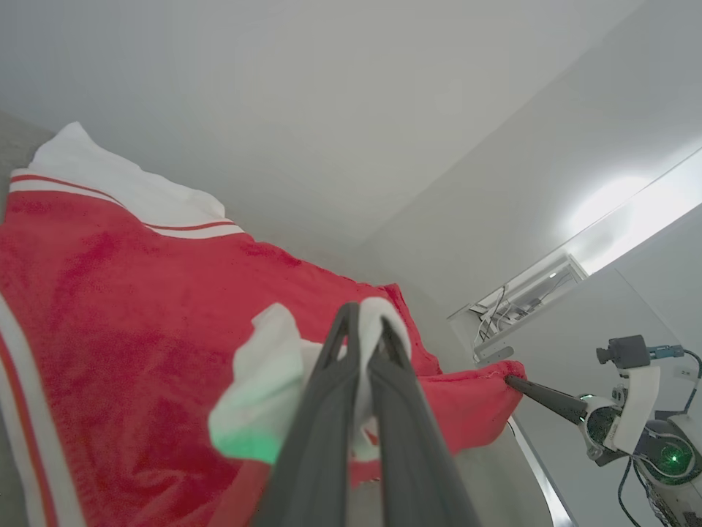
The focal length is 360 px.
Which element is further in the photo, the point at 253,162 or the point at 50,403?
the point at 253,162

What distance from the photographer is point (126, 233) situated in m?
0.241

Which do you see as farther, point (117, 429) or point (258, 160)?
point (258, 160)

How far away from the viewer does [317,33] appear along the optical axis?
1.367ft

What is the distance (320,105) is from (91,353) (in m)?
0.421

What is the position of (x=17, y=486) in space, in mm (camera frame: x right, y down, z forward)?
(-127, 85, 136)

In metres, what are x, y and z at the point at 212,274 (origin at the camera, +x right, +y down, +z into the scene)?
(-0.105, 0.008, 0.278)

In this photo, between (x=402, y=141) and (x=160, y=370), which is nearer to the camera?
(x=160, y=370)

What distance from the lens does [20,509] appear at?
13.3 cm

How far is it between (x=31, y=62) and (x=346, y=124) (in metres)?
0.362

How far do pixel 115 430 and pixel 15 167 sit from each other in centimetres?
17.5

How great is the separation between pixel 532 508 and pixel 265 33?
66.2cm

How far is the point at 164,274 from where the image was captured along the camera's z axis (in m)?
0.245

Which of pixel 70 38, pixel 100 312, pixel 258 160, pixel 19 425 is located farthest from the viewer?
pixel 258 160

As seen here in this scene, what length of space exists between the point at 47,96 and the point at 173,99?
0.398 ft

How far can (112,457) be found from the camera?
16.3cm

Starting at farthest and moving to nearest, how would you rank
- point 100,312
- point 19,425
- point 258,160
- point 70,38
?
point 258,160 > point 70,38 > point 100,312 > point 19,425

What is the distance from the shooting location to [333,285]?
0.398 m

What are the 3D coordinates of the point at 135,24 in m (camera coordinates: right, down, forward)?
(-0.213, -0.235, 0.347)

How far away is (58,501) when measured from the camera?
0.465ft

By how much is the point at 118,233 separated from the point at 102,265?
3.1 centimetres

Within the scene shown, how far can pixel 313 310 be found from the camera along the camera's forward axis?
1.120 feet

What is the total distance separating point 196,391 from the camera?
0.209m
